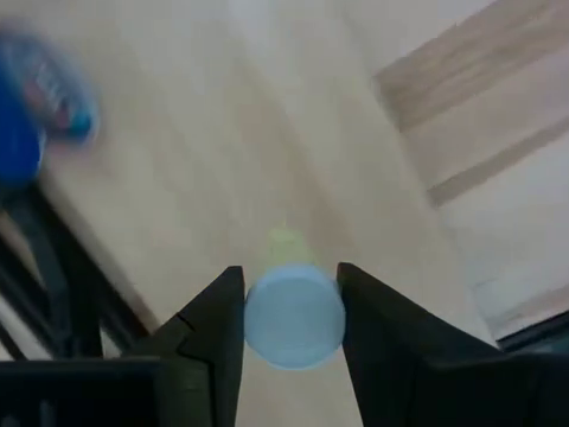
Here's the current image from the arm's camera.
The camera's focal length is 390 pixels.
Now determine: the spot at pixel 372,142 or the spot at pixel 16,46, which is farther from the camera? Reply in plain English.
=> The spot at pixel 372,142 lies farther out.
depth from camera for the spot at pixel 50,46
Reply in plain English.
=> Around 20.9 centimeters.
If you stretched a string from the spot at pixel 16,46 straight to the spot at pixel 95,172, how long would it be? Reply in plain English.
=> Around 8.5 centimeters, point to point.
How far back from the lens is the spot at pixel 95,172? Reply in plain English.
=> Depth: 23.5 centimeters.
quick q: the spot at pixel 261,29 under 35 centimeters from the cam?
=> yes
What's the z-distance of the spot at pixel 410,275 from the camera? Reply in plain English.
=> That's 25.7 centimeters.
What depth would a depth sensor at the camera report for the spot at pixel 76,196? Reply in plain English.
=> Somewhere near 24.0 centimeters.
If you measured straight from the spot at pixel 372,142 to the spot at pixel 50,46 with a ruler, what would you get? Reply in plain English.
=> ~19.5 centimeters
